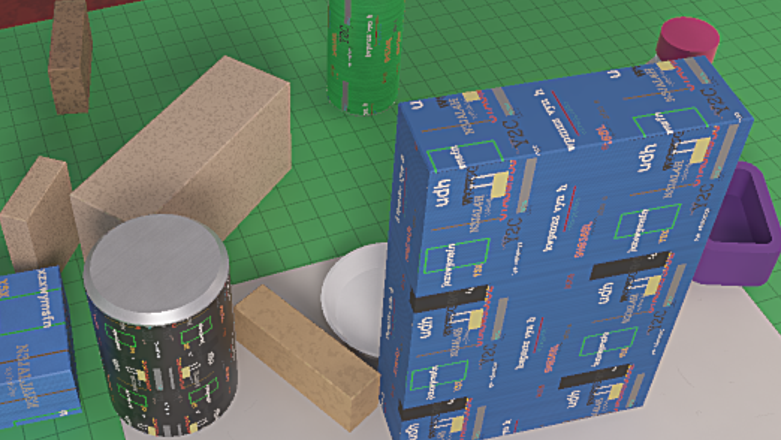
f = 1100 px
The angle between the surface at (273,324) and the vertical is 89°.
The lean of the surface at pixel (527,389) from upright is 0°.
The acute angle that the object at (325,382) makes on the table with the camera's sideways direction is 41°.
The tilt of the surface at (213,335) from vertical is 0°.
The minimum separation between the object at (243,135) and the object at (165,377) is 0.016 m.
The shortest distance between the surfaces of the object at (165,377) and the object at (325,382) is 0.010 m.
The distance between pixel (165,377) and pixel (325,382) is 0.090 m.
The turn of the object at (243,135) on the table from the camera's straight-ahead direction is 27°.
